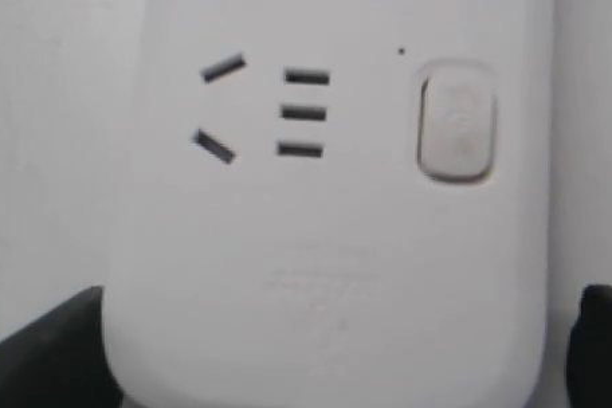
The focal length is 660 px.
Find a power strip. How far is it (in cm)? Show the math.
Position in the image: (329, 267)
Edge pixels: (130, 159), (547, 170)
Size in the image = √((547 - 130)² + (170 - 159)²) = 417 px
True size ≈ 6.4 cm
Depth = focal length · true size / size in the image = 660 · 6.4 / 417 = 10.1 cm
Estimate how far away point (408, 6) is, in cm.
10.6
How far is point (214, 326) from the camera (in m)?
0.096
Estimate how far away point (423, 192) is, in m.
0.099
